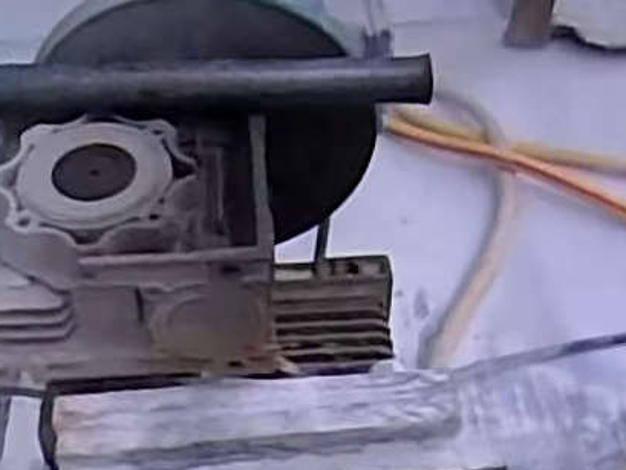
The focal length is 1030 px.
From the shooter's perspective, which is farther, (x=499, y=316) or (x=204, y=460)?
(x=499, y=316)

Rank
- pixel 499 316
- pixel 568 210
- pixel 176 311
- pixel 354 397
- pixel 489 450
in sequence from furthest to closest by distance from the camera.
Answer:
pixel 568 210
pixel 499 316
pixel 489 450
pixel 354 397
pixel 176 311

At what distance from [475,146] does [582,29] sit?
1.250 ft

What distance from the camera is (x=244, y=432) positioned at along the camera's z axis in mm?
511

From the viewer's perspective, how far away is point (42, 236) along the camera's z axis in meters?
0.47

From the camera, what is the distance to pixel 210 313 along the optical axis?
48.0 centimetres

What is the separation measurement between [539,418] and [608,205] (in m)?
0.50

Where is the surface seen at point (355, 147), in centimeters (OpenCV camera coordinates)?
(2.5, -5.1, 59.8)

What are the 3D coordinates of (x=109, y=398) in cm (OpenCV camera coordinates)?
(-10.2, 8.1, 52.1)

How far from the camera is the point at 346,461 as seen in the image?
0.52 m

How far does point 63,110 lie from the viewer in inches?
20.08

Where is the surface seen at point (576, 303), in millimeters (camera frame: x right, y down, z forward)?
(413, 107, 1637)

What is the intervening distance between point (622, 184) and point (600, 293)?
23.9 centimetres

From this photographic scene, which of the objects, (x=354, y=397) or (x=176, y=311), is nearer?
(x=176, y=311)

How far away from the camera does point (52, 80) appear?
0.50 meters

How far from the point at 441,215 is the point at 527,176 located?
0.700 ft

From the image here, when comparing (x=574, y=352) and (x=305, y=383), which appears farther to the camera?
(x=574, y=352)

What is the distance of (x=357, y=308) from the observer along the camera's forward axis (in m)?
0.62

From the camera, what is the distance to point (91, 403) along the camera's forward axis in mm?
518

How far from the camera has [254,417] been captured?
51.4 centimetres

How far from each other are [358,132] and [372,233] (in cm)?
92.8

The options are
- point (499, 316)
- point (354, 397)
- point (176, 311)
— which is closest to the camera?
point (176, 311)

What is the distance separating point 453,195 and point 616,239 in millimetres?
307
